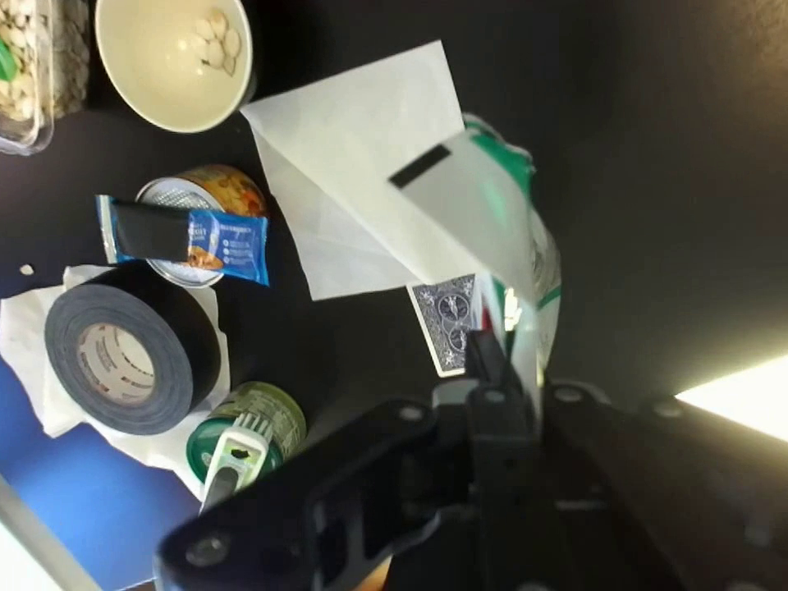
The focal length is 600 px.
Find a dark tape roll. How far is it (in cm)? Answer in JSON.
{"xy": [130, 335], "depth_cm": 52.3}
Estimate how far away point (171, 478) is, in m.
0.650
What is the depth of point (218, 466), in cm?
48.3
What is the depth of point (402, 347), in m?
0.509
